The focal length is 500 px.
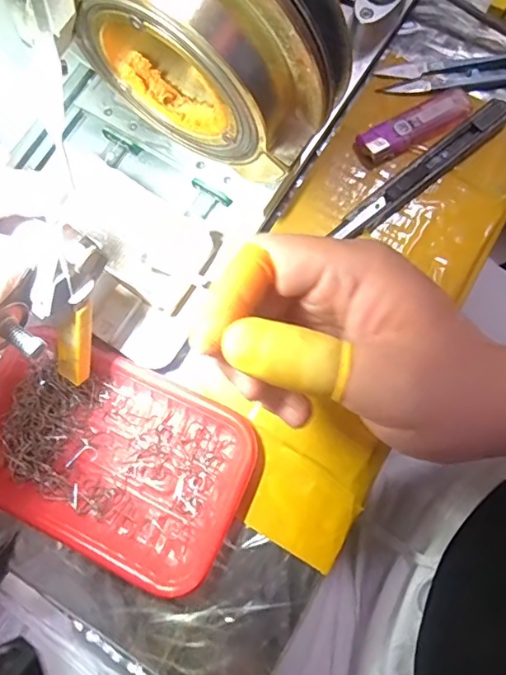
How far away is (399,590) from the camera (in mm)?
407

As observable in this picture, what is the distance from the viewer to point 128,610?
0.999 feet

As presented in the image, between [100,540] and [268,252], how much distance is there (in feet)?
0.675

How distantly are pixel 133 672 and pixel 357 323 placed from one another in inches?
9.82

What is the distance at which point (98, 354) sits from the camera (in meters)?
0.309

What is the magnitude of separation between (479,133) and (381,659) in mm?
380

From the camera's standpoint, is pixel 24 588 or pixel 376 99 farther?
pixel 376 99

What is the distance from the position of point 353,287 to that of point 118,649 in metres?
0.256

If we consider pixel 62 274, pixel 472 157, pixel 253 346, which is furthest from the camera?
pixel 472 157

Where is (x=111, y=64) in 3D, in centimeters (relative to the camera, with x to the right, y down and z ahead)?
(-6.2, -11.9, 20.6)

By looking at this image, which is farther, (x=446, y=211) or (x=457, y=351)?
(x=446, y=211)

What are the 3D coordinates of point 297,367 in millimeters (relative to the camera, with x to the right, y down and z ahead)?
(15, 10, 175)

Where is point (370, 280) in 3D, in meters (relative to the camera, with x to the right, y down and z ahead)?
(0.043, -0.022, 0.189)

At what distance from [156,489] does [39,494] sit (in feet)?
0.229

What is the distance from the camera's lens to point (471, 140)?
33.2cm

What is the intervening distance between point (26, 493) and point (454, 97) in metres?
0.372

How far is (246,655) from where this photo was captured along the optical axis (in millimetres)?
298

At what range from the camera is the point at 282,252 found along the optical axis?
0.620 ft

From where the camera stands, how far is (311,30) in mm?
157

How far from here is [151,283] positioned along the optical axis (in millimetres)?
310

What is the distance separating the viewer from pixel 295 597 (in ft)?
0.998

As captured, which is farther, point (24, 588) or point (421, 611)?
point (421, 611)

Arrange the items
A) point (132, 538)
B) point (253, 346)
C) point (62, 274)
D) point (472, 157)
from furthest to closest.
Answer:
point (472, 157)
point (132, 538)
point (62, 274)
point (253, 346)
